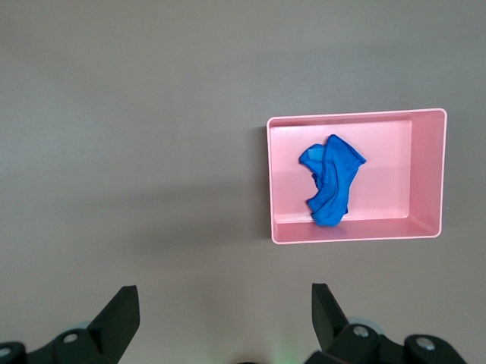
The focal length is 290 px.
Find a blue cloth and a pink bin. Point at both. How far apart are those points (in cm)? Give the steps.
Blue cloth: at (329, 180), depth ≈ 60.8 cm
Pink bin: at (425, 174), depth ≈ 58.1 cm
Gap in the image plane ≈ 18.5 cm
Depth gap = 60.8 - 58.1 = 2.7 cm
Total distance = √(gap in the image plane² + depth gap²) = √(18.5² + 2.7²) = 18.7 cm
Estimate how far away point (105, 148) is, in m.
0.650
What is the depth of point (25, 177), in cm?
66.9
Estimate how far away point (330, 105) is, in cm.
61.6
